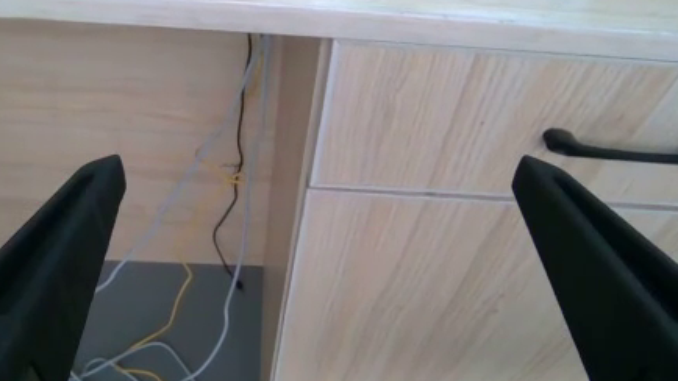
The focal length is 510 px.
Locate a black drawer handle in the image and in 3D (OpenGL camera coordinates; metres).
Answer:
(633, 153), at (0.210, 0.026, -0.393)

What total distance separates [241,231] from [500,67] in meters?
0.92

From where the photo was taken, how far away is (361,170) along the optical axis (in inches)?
16.16

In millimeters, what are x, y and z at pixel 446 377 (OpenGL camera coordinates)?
(139, -248, -697)

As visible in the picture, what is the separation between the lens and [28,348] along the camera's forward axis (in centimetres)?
7.4

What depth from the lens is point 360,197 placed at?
43.5 cm

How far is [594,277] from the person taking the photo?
0.337 ft

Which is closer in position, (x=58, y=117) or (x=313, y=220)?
(x=313, y=220)

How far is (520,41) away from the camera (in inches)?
12.95

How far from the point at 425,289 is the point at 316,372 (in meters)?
0.20

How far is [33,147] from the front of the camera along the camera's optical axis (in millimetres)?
972

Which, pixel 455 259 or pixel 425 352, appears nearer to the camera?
pixel 455 259

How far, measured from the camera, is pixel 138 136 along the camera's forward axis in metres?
0.97

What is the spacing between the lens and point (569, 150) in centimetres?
38.5

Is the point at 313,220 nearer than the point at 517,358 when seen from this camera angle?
Yes

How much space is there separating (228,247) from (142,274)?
222 millimetres

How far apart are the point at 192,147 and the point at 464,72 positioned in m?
0.75

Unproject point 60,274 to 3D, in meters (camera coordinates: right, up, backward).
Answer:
(-0.049, -0.015, -0.086)
